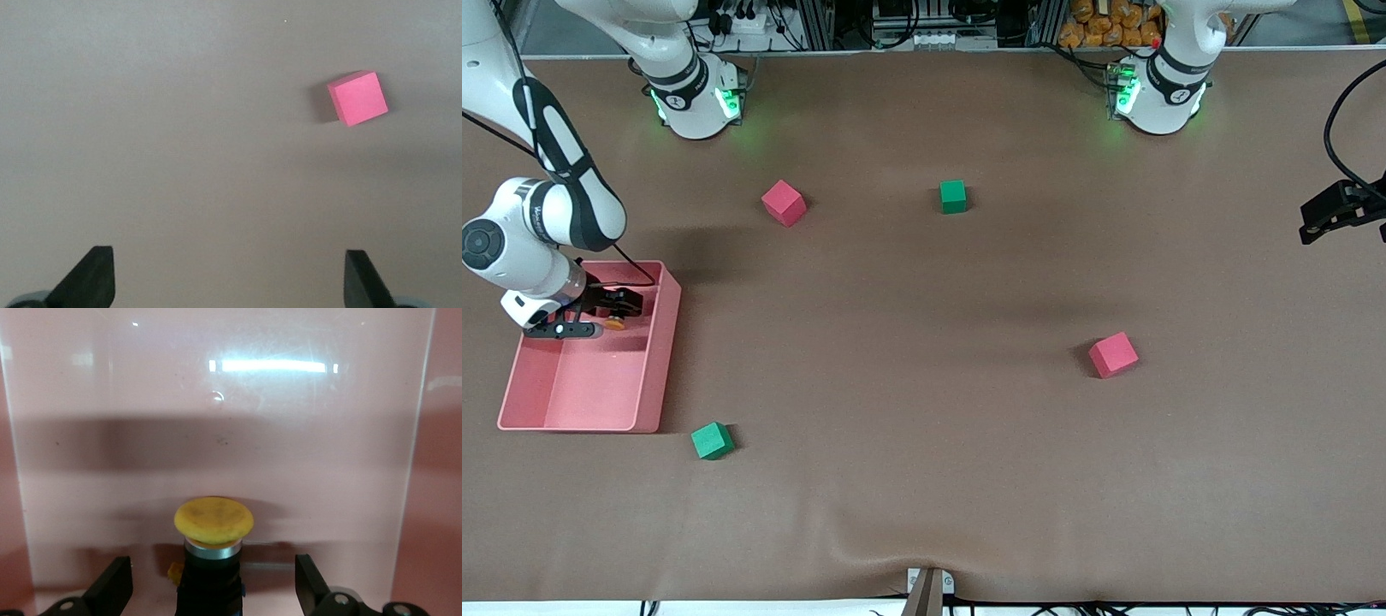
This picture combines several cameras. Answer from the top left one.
Question: After going 700 millimetres forward, am I still short of the red cube at (357, 100)?
Answer: no

Question: how far sideways is the red cube at (357, 100) from the tool tip
Answer: 150 millimetres right

Question: The red cube at (357, 100): how far above or below the gripper axis, as the wrist camera sees it?
Answer: 61 millimetres up

